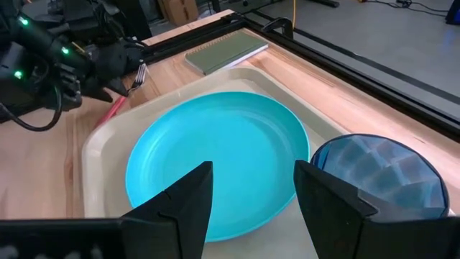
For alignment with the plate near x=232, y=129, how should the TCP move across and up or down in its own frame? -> 1.4 centimeters left / 7.7 centimeters down
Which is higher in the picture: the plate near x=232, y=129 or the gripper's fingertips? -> the plate near x=232, y=129
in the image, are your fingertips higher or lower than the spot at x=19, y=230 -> higher
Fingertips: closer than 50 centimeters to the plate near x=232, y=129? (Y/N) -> Y
